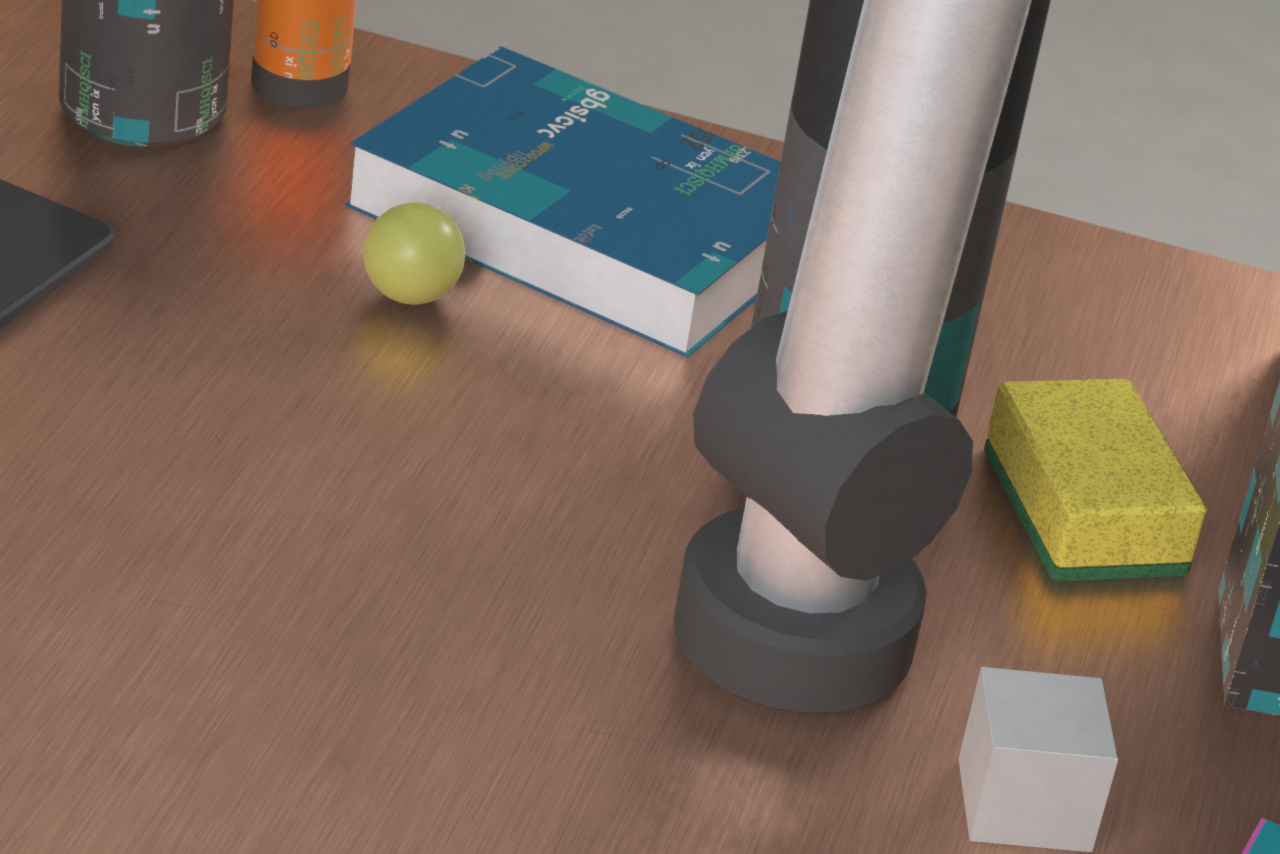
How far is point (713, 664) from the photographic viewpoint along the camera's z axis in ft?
3.902

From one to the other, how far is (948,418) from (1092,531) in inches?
5.79

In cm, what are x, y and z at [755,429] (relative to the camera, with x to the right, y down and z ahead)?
(4.1, 0.1, 115.2)

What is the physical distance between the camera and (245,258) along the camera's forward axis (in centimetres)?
139.2

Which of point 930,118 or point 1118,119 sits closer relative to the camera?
point 930,118

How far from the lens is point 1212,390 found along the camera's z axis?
1.406 meters

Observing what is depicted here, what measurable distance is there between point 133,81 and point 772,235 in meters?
0.328

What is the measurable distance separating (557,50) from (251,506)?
65.13 inches

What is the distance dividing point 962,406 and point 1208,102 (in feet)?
5.382

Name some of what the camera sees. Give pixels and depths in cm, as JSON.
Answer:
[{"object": "ball", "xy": [414, 253], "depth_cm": 135.1}, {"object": "block", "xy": [1037, 759], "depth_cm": 112.3}]

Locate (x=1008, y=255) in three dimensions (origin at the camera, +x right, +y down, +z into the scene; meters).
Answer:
(0.167, -0.078, 1.476)

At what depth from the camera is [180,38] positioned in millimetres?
1422

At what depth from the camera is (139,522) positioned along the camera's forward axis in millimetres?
1232

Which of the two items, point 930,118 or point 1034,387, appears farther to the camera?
point 1034,387

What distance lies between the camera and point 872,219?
43.11 inches

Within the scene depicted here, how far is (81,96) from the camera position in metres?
1.444

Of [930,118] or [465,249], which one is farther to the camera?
[465,249]

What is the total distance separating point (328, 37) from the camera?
148.4cm
